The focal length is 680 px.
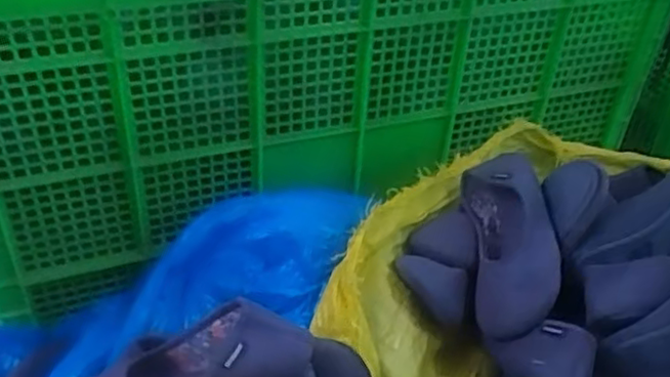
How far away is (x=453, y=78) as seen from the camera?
95.5cm

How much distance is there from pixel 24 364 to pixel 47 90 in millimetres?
338

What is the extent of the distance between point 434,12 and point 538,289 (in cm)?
37.6

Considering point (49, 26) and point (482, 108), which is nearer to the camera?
point (49, 26)

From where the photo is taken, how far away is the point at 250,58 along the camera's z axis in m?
0.802

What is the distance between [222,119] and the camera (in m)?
0.842

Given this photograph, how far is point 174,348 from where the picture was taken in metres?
0.666

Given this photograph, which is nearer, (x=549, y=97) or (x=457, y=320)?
(x=457, y=320)

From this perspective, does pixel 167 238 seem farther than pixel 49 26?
Yes

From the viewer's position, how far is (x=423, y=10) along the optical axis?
34.06 inches

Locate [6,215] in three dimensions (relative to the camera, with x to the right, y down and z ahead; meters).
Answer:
(-0.389, 0.032, 0.804)

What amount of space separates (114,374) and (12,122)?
30.1cm

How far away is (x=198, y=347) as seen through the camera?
67.0cm

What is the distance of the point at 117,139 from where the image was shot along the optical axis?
802 millimetres

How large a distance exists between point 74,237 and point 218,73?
286 millimetres

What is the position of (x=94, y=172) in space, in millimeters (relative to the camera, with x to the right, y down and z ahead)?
(-289, -19, 817)

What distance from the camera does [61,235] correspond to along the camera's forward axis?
2.810ft

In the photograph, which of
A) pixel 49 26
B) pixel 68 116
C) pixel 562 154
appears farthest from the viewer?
pixel 562 154

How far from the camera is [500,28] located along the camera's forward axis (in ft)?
3.045

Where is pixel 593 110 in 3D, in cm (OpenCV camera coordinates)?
(42.0, -12.7, 110.4)

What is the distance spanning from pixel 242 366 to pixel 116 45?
366 millimetres

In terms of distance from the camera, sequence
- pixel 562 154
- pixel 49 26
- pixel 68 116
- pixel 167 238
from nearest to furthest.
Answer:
pixel 49 26 < pixel 68 116 < pixel 167 238 < pixel 562 154

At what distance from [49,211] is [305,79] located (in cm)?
35.3
